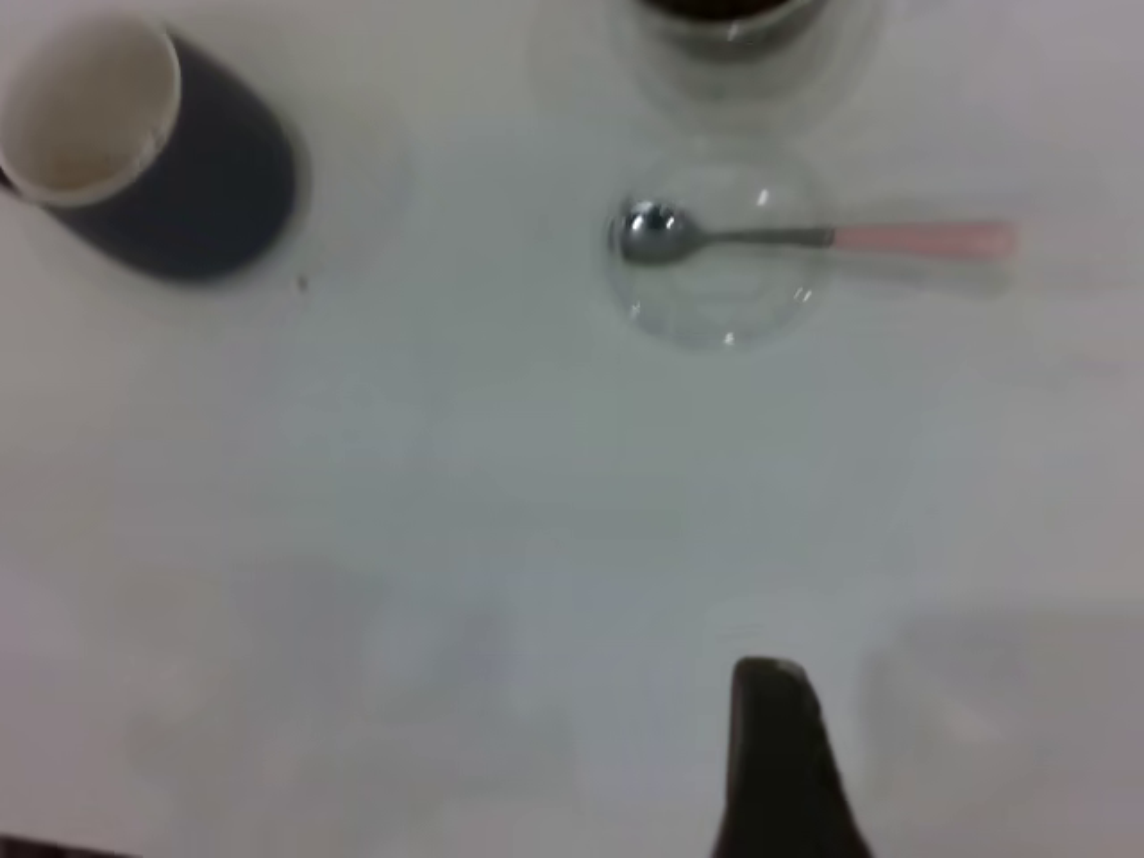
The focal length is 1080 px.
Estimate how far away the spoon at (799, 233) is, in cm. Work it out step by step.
True span ≈ 14.9 cm
Opposite edges: (615, 233), (1016, 233)
Apparent span = 1016 − 615 = 401 px
Depth = focal length × true span ÷ apparent span = 1080 × 14.9 ÷ 401 = 40.1 cm
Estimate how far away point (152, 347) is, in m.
0.479
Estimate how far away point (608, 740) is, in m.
0.402
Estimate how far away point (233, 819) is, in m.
0.430
